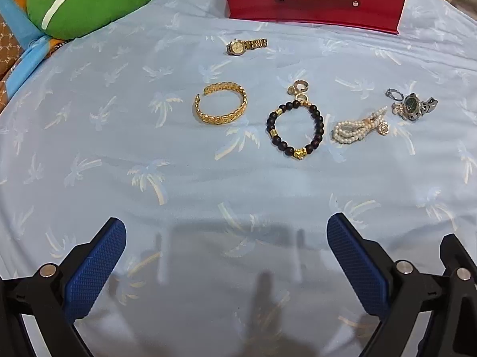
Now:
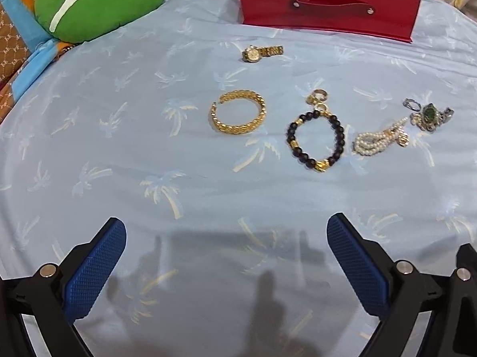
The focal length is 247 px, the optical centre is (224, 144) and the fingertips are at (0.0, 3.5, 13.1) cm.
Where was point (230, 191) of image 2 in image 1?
[212, 178]
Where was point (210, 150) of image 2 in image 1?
[193, 140]
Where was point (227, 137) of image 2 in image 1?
[209, 128]
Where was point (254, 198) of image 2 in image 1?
[234, 184]
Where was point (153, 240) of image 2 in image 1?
[152, 235]
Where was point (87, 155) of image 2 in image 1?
[79, 148]
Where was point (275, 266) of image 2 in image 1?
[254, 250]
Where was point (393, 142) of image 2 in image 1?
[373, 130]
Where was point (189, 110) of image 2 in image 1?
[175, 102]
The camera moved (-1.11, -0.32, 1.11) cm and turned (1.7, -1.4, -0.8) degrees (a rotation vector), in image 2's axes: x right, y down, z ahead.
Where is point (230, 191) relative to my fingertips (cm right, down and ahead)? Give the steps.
In image 1: (212, 178)
Lens distortion: small
With the camera's turn undone = (212, 178) rotated by (-1.7, 1.4, 0.8) degrees = (217, 185)
Shift in x = 217 - 230 = -13 px
Pixels from centre = 217 - 224 = -7 px
Depth = (focal length × move right - pixels from centre × move ahead) / shift = (247 × (-1.11) - (-7) × 1.11) / (-13) = (-274.17 - (-7.77)) / (-13) = -266.4 / (-13) = 20.5 cm
Right of the camera = (x - centre x) × depth / focal length = (230 - 224) × 20.5 / 247 = 0.5 cm
Down from the camera = (y - centre y) × depth / focal length = (191 - 144) × 20.5 / 247 = 3.9 cm
From the fingertips = (right, down, depth) - fingertips = (0.5, 3.9, 20.5) - (0.0, 3.5, 13.1) = (0.5, 0.4, 7.4) cm
If I closed now, would that point be between the fingertips? no
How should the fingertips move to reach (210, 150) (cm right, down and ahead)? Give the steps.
In image 1: (193, 140)
Lens distortion: small
With the camera's turn undone = (193, 140) rotated by (-1.7, 1.4, 0.8) degrees = (199, 147)
Shift in x = 199 - 210 = -11 px
Pixels from centre = 199 - 224 = -25 px
Depth = (focal length × move right - pixels from centre × move ahead) / shift = (247 × (-1.11) - (-25) × 1.11) / (-11) = (-274.17 - (-27.75)) / (-11) = -246.42 / (-11) = 22.4 cm
Right of the camera = (x - centre x) × depth / focal length = (210 - 224) × 22.4 / 247 = -1.3 cm
Down from the camera = (y - centre y) × depth / focal length = (150 - 144) × 22.4 / 247 = 0.5 cm
From the fingertips = (right, down, depth) - fingertips = (-1.3, 0.5, 22.4) - (0.0, 3.5, 13.1) = (-1.3, -3.0, 9.3) cm
If I closed now, would that point be between the fingertips? no
